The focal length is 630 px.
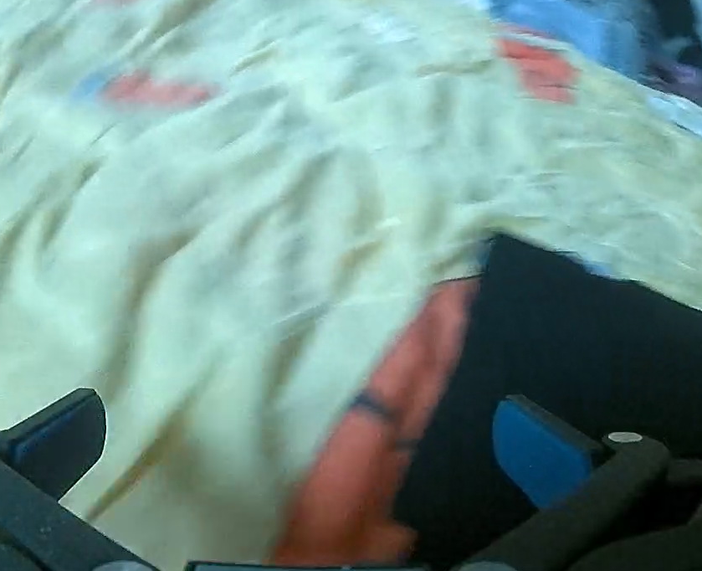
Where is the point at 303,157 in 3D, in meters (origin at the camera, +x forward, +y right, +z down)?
(0.327, -0.025, -0.068)

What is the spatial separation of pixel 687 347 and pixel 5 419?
0.953 feet

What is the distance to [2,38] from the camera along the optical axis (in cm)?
35.4

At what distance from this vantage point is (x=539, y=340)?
25.2cm

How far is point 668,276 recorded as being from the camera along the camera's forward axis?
1.083 ft

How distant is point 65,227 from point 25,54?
0.189 metres

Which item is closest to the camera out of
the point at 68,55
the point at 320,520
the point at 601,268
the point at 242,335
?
the point at 320,520

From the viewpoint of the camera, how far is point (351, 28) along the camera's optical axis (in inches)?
20.91

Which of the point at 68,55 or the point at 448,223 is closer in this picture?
the point at 448,223

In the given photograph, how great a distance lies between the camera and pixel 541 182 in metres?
0.378

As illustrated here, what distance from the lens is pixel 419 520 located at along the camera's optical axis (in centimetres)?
18.2

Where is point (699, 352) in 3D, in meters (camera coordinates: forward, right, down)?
(0.273, 0.172, 0.035)

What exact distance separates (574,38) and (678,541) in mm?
1020

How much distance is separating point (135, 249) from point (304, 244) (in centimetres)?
7.3

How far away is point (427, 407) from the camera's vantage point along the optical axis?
0.218 m

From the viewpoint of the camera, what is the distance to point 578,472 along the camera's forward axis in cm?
10.2

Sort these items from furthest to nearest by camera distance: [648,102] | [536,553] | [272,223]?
[648,102]
[272,223]
[536,553]

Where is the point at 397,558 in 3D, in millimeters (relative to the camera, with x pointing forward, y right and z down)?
(171, 14, 80)

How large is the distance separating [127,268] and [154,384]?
58mm

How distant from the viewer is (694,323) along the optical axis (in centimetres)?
29.1

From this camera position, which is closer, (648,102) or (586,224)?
(586,224)

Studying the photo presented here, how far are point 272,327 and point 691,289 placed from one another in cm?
24.7

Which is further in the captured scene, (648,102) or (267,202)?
(648,102)
